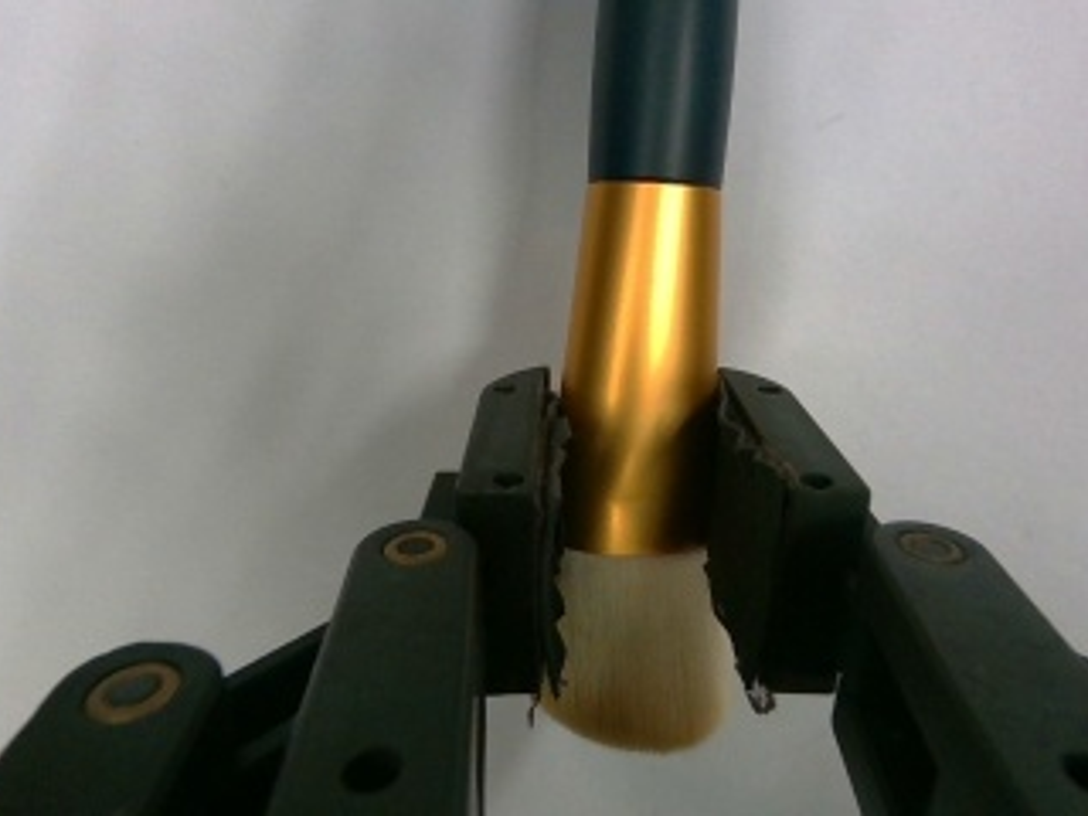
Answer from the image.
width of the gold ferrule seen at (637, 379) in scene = 19 mm
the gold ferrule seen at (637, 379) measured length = 46 mm
